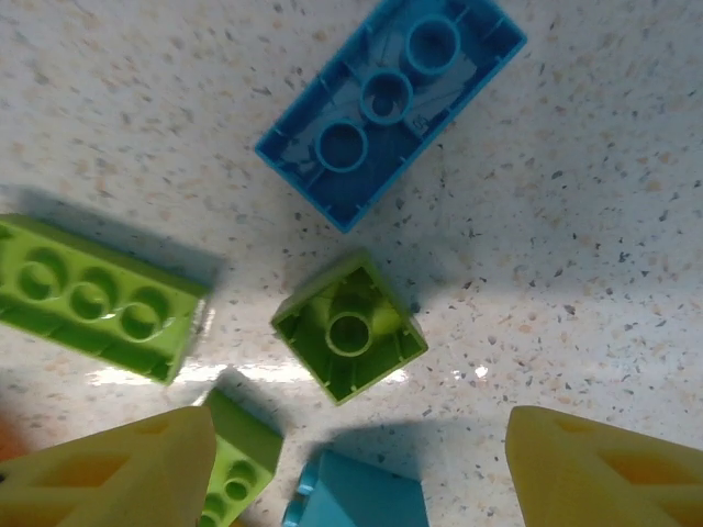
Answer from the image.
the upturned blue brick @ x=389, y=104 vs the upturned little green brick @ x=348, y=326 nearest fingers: the upturned little green brick
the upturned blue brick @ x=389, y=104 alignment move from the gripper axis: 0.8 cm right; 6.0 cm up
